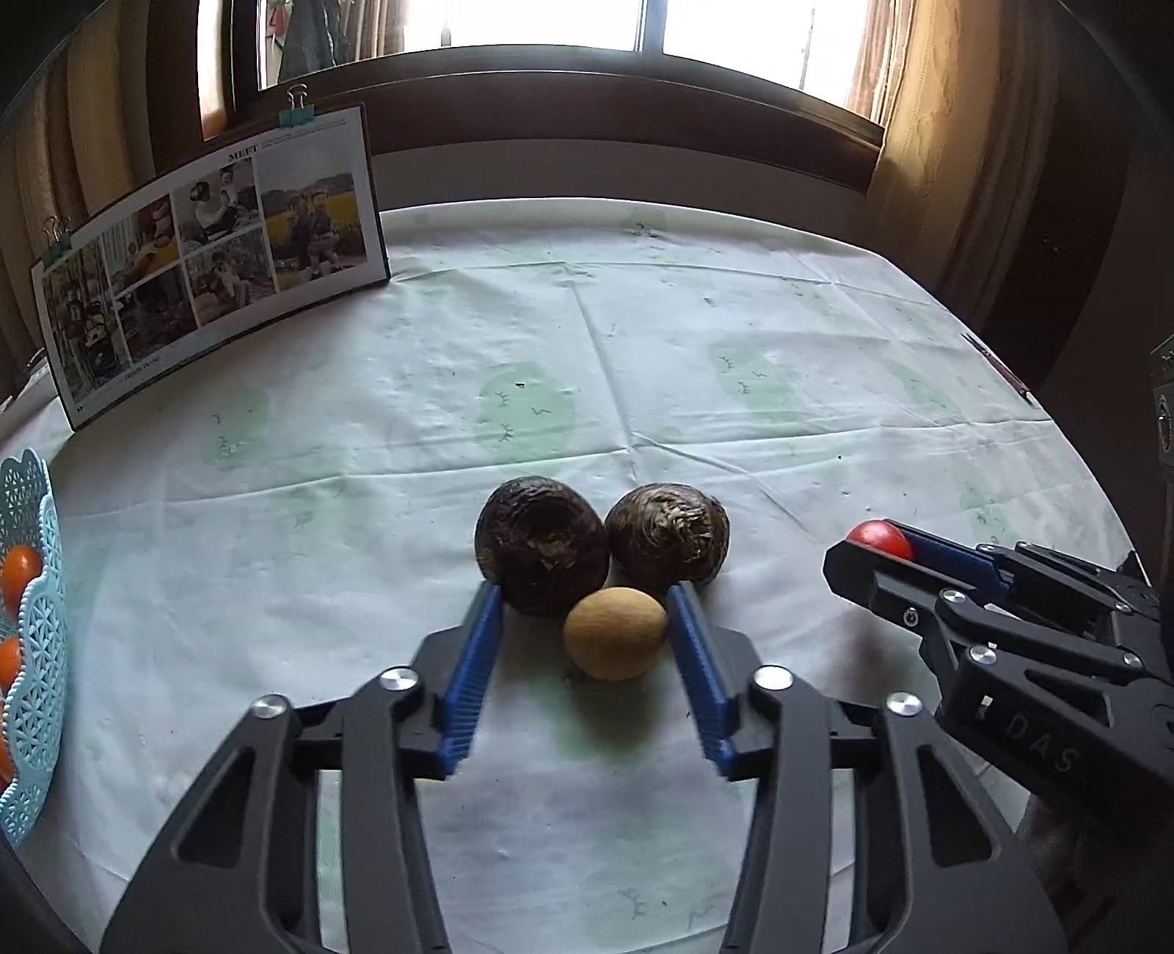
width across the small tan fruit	3 cm.
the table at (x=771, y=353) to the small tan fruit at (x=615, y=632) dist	21 cm.
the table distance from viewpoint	25 cm.
